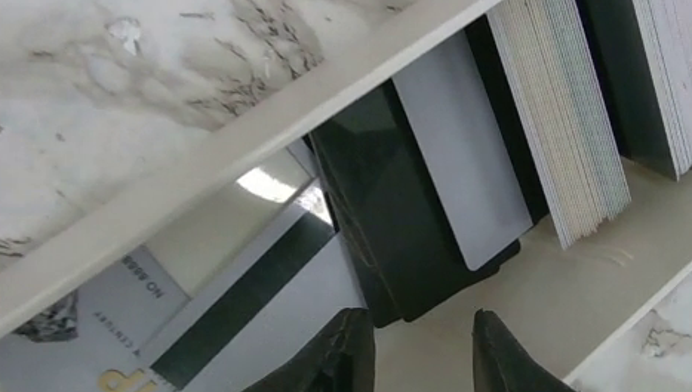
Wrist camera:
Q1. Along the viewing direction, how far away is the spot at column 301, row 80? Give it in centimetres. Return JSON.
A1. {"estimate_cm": 20.1}

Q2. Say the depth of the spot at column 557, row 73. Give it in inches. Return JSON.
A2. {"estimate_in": 7.5}

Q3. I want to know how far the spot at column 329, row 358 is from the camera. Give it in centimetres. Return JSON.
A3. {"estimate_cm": 10.9}

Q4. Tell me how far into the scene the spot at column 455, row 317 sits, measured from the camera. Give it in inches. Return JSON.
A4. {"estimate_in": 8.7}

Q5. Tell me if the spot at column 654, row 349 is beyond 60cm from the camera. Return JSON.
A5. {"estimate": false}

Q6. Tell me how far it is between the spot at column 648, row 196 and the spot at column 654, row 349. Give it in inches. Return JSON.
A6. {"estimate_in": 4.3}

